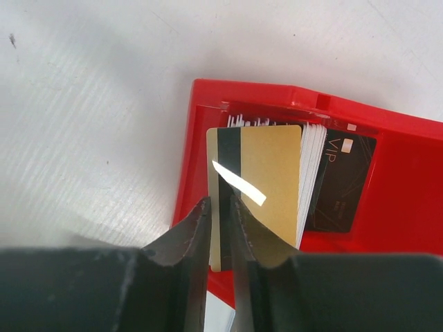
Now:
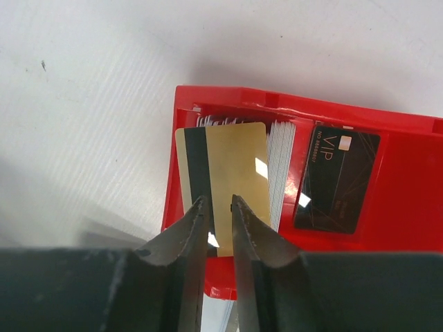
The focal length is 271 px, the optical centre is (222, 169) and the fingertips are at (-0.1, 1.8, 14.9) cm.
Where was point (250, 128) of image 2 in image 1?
[288, 131]
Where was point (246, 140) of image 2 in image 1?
[283, 144]
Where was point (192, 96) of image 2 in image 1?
[220, 92]
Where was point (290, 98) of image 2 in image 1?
[340, 101]
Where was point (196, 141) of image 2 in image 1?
[229, 143]
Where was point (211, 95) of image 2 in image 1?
[249, 92]
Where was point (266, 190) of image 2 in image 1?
[296, 195]
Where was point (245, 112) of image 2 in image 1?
[280, 112]
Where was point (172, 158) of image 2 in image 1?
[186, 161]
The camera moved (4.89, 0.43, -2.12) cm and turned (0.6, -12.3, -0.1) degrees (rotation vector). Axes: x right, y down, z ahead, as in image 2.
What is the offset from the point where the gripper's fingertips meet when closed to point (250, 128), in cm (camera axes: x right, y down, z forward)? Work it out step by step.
Match in image 1: (288, 131)
Lens distortion: small
With the camera's turn undone = (288, 131) rotated by (-0.6, 12.3, 0.1) degrees = (354, 131)
Parallax in x = 354 - 250 = 104 px
Pixels from centre = 354 - 222 = 132 px
Depth = (focal length · move right - pixels from centre · move ahead) / parallax = (271 · 4.89 - 132 · (-2.12)) / 104 = (1325.19 - (-279.84)) / 104 = 1605.03 / 104 = 15.4 cm
Right of the camera = (x - centre x) · depth / focal length = (250 - 222) · 15.4 / 271 = 1.6 cm
Down from the camera = (y - centre y) · depth / focal length = (128 - 169) · 15.4 / 271 = -2.3 cm
Offset = (right, down, depth) - fingertips = (1.6, -2.3, 15.4) - (-0.1, 1.8, 14.9) = (1.7, -4.1, 0.5) cm
Would closing now pinch that exact spot? no
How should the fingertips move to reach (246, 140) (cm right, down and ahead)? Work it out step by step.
Match in image 1: (283, 144)
Lens distortion: small
With the camera's turn undone = (283, 144) rotated by (-0.6, 12.3, 0.1) degrees = (348, 145)
Parallax in x = 348 - 246 = 102 px
Pixels from centre = 348 - 222 = 126 px
Depth = (focal length · move right - pixels from centre · move ahead) / parallax = (271 · 4.89 - 126 · (-2.12)) / 102 = (1325.19 - (-267.12)) / 102 = 1592.31 / 102 = 15.6 cm
Right of the camera = (x - centre x) · depth / focal length = (246 - 222) · 15.6 / 271 = 1.4 cm
Down from the camera = (y - centre y) · depth / focal length = (140 - 169) · 15.6 / 271 = -1.7 cm
Offset = (right, down, depth) - fingertips = (1.4, -1.7, 15.6) - (-0.1, 1.8, 14.9) = (1.5, -3.5, 0.7) cm
Would closing now pinch that exact spot? no
